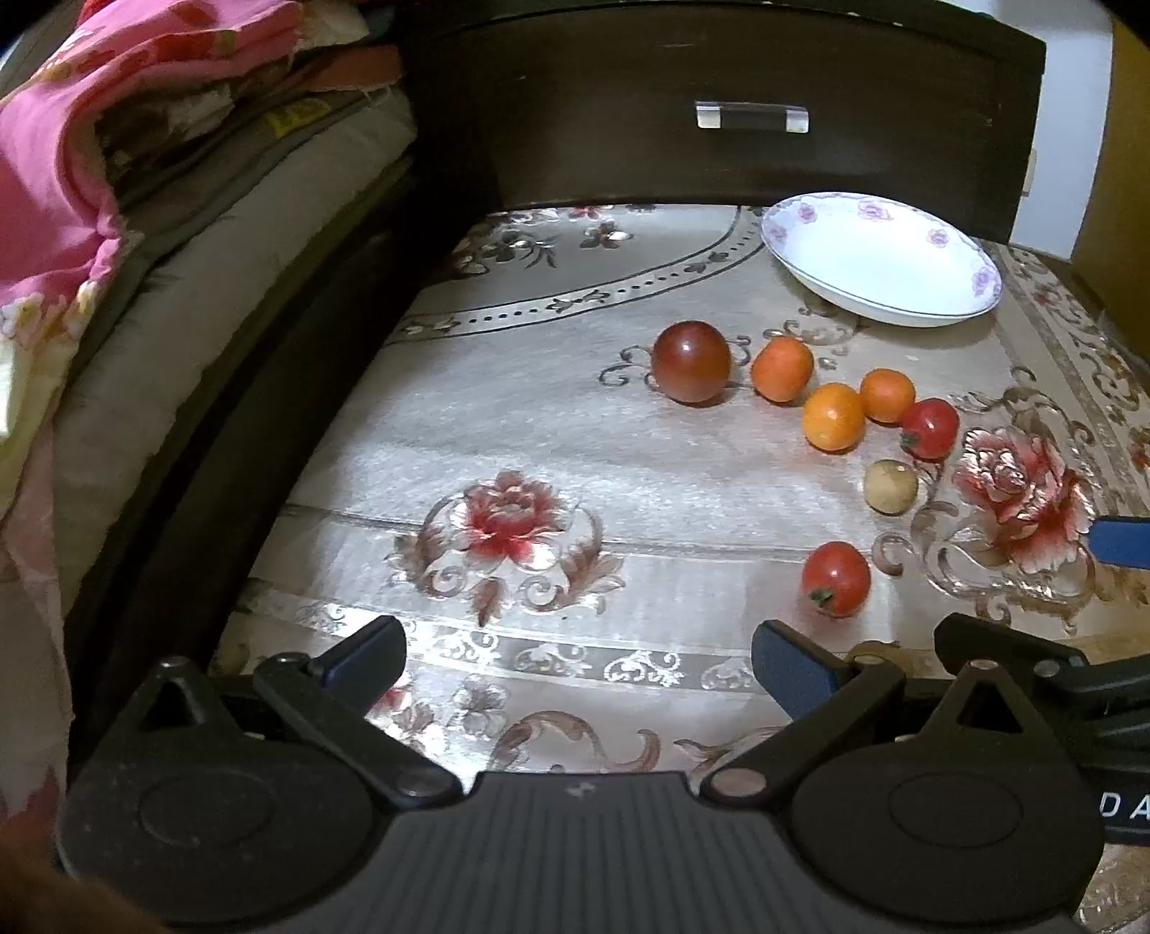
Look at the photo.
Q: If this photo were printed across a two-page spread, which page would the greenish fruit at pixel (890, 487) be on, left or right?
A. left
B. right
A: B
Q: To keep the greenish fruit at pixel (890, 487) from colliding with the dark red tomato at pixel (691, 361), which sideways direction in the image should it not be moved, right or left?
A. right
B. left
A: B
